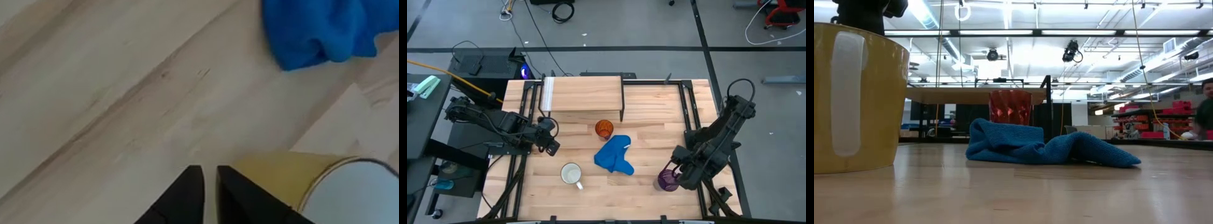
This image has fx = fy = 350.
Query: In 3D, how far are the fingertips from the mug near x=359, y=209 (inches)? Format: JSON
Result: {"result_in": 5.6}
